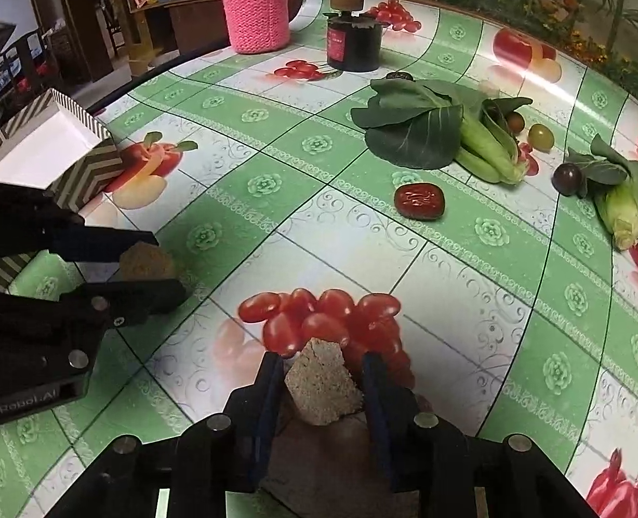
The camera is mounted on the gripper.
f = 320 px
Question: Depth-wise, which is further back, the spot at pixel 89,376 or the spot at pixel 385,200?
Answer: the spot at pixel 385,200

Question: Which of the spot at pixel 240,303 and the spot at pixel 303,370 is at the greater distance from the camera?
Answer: the spot at pixel 240,303

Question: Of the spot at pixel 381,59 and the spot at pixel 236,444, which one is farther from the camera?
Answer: the spot at pixel 381,59

